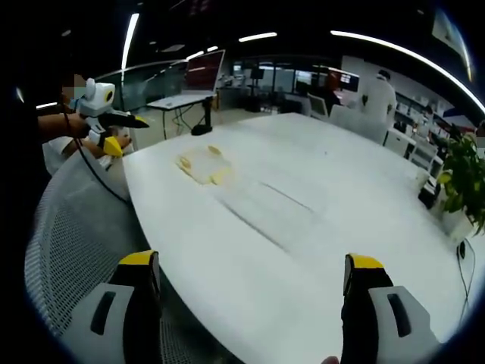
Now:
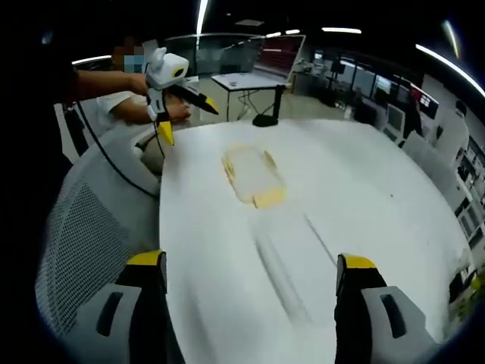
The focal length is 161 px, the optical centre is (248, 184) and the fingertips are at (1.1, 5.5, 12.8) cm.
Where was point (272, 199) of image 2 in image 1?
[226, 176]
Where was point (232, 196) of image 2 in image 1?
[192, 183]
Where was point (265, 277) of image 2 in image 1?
[247, 227]
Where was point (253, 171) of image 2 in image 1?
[203, 162]
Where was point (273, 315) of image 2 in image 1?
[270, 254]
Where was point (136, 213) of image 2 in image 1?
[116, 220]
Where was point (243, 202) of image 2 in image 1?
[203, 184]
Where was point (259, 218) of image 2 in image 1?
[221, 190]
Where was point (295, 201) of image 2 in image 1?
[245, 172]
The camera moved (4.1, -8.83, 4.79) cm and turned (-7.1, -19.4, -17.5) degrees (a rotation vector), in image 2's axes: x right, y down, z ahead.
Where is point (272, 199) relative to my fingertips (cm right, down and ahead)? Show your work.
Match in image 1: (226, 176)
Lens distortion: small
Corrected for the turn = (226, 176) rotated by (7.1, 19.4, 17.5) degrees = (287, 158)
Shift in y = 158 − 199 = -41 px
Pixels from centre = 158 − 184 = -26 px
Depth = (focal length × move down − pixels from centre × move ahead) / shift = (161 × (-8.83) − (-26) × 4.79) / (-41) = (-1421.63 − (-124.54)) / (-41) = -1297.09 / (-41) = 31.6 cm
Right of the camera = (x − centre x) × depth / focal length = (272 − 248) × 31.6 / 161 = 4.7 cm
Down from the camera = (y − centre y) × depth / focal length = (199 − 184) × 31.6 / 161 = 2.9 cm
From the fingertips = (right, down, depth) − fingertips = (4.7, 2.9, 31.6) − (1.1, 5.5, 12.8) = (3.6, -2.6, 18.8) cm
Is that point where the fingertips would close? no
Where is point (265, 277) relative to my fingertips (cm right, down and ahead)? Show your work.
Match in image 1: (247, 227)
Lens distortion: too large to triangulate
Depth by eye ≈ 20.4 cm
Right of the camera ≈ 2.5 cm
Down from the camera ≈ 13.4 cm
From the fingertips = (right, down, depth) − fingertips = (2.5, 13.4, 20.4) − (1.1, 5.5, 12.8) = (1.4, 7.9, 7.6) cm
Is that point where the fingertips would close? no
